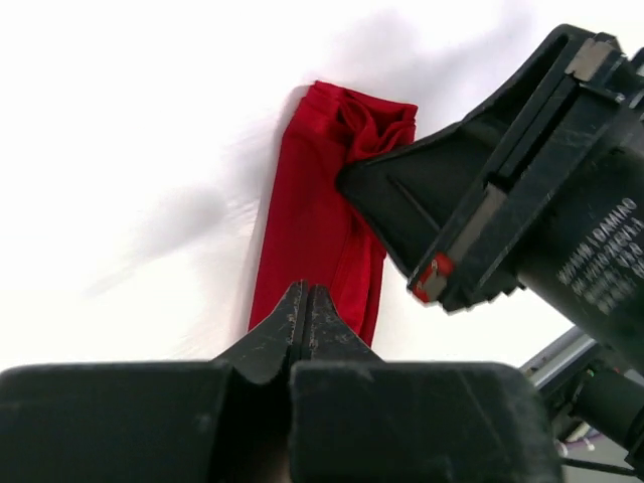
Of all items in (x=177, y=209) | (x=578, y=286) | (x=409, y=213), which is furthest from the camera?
(x=177, y=209)

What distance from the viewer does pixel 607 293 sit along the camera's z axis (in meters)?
0.110

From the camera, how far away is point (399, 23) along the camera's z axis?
209 mm

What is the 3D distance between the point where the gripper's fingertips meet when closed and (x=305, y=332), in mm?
55

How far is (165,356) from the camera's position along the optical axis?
0.207 meters

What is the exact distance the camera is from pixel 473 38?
0.233 m

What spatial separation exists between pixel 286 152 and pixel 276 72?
3.8 cm

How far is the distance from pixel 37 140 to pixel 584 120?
192 mm

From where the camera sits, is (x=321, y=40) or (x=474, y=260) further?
(x=321, y=40)

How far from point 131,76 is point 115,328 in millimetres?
116

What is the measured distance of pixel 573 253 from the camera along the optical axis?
11.5 centimetres

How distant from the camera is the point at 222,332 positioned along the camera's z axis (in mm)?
217

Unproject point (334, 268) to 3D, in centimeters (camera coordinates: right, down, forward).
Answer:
(0.5, 1.1, 20.5)

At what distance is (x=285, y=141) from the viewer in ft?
0.639

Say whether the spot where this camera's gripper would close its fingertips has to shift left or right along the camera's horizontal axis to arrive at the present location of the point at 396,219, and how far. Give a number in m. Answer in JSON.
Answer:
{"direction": "right", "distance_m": 0.037}

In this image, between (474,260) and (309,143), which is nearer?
(474,260)

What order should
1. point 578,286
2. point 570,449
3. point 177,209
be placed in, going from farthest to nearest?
point 570,449 → point 177,209 → point 578,286

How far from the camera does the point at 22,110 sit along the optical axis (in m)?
0.151

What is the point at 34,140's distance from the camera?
15.5 centimetres

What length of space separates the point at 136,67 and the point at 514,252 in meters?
0.164

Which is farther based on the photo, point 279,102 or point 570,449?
point 570,449

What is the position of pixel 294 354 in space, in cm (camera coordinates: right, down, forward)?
(-0.6, 2.2, 8.2)

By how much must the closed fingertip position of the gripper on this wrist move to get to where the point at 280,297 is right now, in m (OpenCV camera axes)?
(-0.017, 0.010, 0.057)

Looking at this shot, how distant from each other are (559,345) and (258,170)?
35.3 centimetres

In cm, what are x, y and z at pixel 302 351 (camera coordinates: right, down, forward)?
(-0.5, 2.2, 8.3)

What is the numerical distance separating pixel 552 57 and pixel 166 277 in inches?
7.18

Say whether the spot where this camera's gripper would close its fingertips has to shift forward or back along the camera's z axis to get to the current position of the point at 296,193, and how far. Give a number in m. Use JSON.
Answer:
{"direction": "forward", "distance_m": 0.042}
